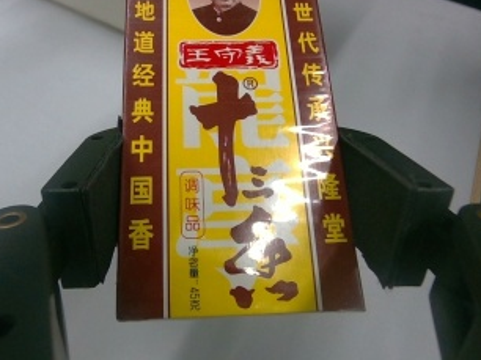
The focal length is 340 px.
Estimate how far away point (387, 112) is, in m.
0.230
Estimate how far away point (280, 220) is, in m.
0.078
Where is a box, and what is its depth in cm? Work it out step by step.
Position in the image: (236, 239)
Opposite edges: (123, 151), (337, 143)
Size in pixels = √((337 − 123)² + (151 − 143)²) = 214 px
Actual size ≈ 5.2 cm
Depth = focal length × actual size ÷ size in pixels = 340 × 5.2 ÷ 214 = 8.3 cm
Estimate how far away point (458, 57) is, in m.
0.273
